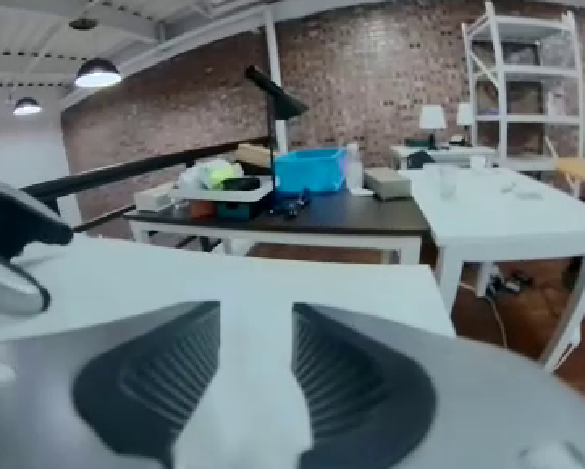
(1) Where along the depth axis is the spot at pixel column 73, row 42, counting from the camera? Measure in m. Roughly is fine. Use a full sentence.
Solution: From where the picture was taken, the spot at pixel column 73, row 42 is about 2.1m away.
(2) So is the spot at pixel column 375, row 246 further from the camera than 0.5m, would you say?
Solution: Yep
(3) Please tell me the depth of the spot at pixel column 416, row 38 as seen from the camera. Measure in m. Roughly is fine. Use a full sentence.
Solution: By my estimate, the spot at pixel column 416, row 38 is 2.0m from the camera.
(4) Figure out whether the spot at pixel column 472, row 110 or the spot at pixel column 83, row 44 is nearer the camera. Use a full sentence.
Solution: Between the spot at pixel column 83, row 44 and the spot at pixel column 472, row 110, the one that comes first in depth is the spot at pixel column 472, row 110.
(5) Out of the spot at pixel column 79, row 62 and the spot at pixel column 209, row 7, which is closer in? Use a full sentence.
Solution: Between the spot at pixel column 79, row 62 and the spot at pixel column 209, row 7, the one that comes first in depth is the spot at pixel column 209, row 7.
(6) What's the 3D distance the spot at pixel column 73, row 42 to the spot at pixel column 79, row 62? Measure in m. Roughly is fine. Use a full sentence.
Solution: Going straight from the spot at pixel column 73, row 42 to the spot at pixel column 79, row 62 covers 0.8m.
